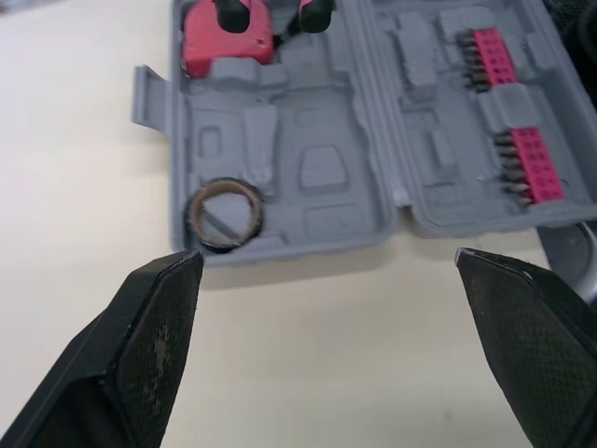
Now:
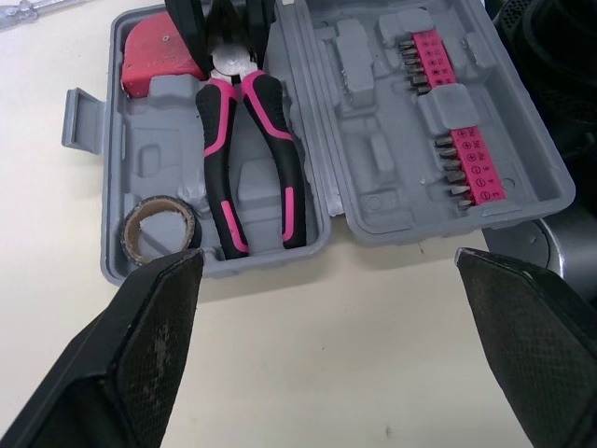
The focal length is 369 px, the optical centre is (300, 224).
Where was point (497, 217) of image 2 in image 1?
[556, 215]
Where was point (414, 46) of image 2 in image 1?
[475, 43]
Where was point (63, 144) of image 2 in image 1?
[134, 121]
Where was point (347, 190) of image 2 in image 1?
[412, 182]
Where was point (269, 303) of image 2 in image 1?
[331, 288]
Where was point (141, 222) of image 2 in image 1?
[204, 202]
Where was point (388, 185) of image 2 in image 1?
[447, 179]
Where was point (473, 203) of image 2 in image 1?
[532, 201]
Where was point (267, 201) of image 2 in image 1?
[330, 188]
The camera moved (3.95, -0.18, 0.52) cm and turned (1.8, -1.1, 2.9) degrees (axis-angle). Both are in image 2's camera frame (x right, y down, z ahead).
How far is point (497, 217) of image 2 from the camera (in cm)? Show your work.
Same point in image 1: (556, 215)
Lens distortion: small
Corrected for the turn = (556, 215) rotated by (-1.8, 1.1, -2.9) degrees = (566, 213)
Disparity in x = 566 - 497 = 69 px
Pixels from centre = 566 - 300 = 266 px
Depth = (focal length * move right - pixels from centre * move ahead) / disparity = (369 * 3.95 - 266 * 0.52) / 69 = (1457.55 - 138.32) / 69 = 1319.23 / 69 = 19.1 cm
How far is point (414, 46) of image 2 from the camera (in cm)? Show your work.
Same point in image 1: (475, 43)
Lens distortion: small
Corrected for the turn = (475, 43) rotated by (-1.8, 1.1, -2.9) degrees = (472, 47)
Disparity in x = 472 - 414 = 58 px
Pixels from centre = 472 - 300 = 172 px
Depth = (focal length * move right - pixels from centre * move ahead) / disparity = (369 * 3.95 - 172 * 0.52) / 58 = (1457.55 - 89.44) / 58 = 1368.11 / 58 = 23.6 cm
